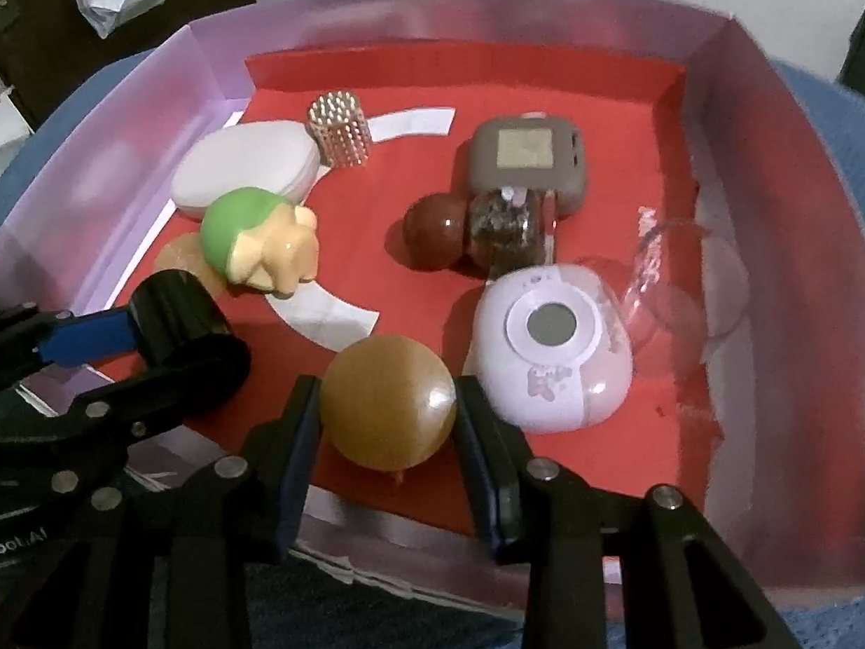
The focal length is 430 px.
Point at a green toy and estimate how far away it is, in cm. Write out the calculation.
Pixel: (257, 240)
Endpoints: (249, 286), (273, 194)
Size in pixels = √((273 - 249)² + (286 - 194)²) = 95 px
Physical size ≈ 3.5 cm
Distance from the camera = focal length × physical size / size in pixels = 430 × 3.5 / 95 = 15.8 cm
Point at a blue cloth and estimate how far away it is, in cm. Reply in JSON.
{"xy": [331, 641], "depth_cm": 9.5}
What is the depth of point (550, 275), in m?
0.120
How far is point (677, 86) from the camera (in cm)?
16.1
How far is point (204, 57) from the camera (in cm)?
24.2
